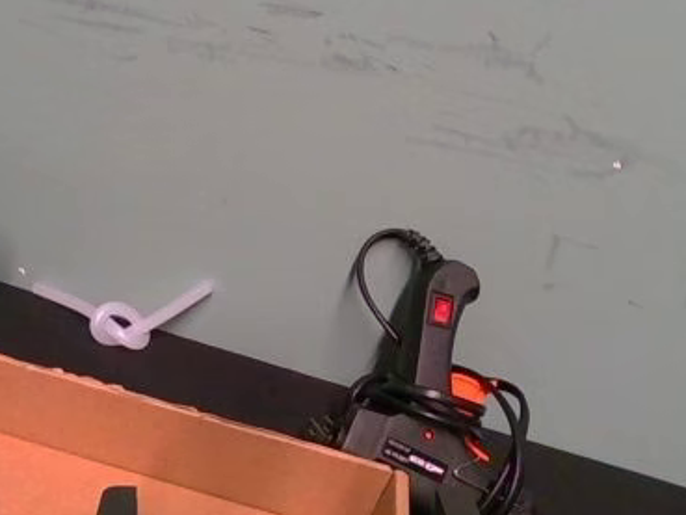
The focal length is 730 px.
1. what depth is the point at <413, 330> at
Looks like 322 mm.
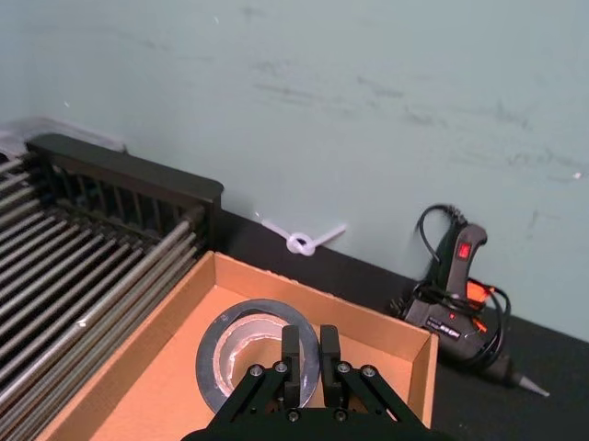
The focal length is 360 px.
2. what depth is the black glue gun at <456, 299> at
Looks like 282 mm.
